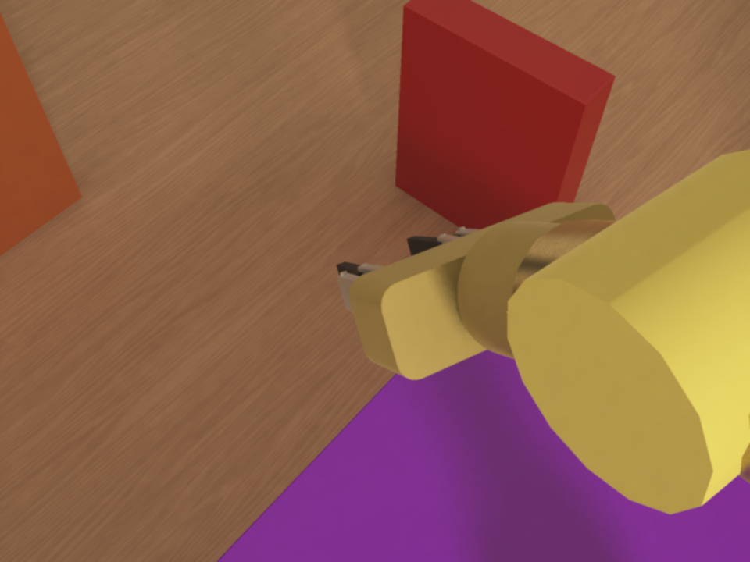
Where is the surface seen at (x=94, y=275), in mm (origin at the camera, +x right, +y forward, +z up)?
(-622, 1802, 11)

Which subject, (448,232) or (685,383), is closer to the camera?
(685,383)

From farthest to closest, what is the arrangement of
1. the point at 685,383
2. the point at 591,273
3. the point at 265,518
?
the point at 265,518
the point at 591,273
the point at 685,383

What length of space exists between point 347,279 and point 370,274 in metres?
0.071

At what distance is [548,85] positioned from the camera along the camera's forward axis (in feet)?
4.630

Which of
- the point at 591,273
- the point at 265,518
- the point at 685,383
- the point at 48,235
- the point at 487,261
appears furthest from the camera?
the point at 48,235

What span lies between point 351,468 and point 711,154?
1.527m

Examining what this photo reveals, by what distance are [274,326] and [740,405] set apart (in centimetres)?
151.5

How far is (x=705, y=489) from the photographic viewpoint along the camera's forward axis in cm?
26.3

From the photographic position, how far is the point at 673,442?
0.871 ft

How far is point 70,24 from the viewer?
228.1 cm

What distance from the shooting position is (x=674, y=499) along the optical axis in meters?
0.282

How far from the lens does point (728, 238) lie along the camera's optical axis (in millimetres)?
272

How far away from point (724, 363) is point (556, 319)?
58 millimetres

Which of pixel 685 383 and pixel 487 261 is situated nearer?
pixel 685 383

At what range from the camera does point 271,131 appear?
2056 millimetres

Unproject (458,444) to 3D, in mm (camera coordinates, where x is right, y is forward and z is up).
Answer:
(92, 897, -180)

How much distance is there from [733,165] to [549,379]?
0.348 feet

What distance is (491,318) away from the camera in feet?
1.242

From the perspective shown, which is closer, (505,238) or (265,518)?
(505,238)

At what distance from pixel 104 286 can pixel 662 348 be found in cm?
168.2

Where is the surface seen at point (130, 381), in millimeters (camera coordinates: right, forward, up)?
(-499, 1656, -204)

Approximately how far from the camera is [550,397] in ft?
1.060
